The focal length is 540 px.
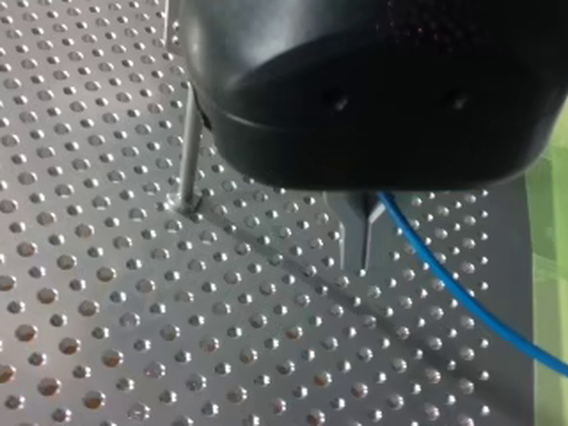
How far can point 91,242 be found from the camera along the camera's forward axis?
29.0 centimetres

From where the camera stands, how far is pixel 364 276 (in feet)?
1.035

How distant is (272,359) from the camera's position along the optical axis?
10.79 inches

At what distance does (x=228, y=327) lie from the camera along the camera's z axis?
0.916 ft

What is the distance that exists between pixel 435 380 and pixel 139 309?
0.527ft

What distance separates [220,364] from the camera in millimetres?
266

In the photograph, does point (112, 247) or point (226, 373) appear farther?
point (112, 247)

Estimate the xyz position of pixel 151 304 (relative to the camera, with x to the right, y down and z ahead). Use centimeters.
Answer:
(-6.7, 4.6, 27.8)

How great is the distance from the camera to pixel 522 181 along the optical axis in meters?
0.397

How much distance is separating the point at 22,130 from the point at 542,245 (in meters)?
0.338

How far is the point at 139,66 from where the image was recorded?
0.372 m

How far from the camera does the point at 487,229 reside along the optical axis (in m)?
0.360

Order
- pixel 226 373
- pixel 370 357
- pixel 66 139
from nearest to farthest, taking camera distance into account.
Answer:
1. pixel 226 373
2. pixel 370 357
3. pixel 66 139

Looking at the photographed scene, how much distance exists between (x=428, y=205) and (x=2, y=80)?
0.907ft

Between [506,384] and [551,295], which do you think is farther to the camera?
[551,295]

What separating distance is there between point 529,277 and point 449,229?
61 mm

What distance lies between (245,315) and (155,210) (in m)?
0.080

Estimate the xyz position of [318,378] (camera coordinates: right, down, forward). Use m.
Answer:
(0.018, 0.085, 0.273)

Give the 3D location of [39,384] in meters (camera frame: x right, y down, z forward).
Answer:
(-0.107, 0.076, 0.246)

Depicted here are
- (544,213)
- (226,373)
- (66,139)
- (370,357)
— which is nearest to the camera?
(226,373)

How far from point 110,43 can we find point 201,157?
11.0cm

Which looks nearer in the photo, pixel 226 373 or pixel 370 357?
pixel 226 373

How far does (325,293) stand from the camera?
0.994 feet
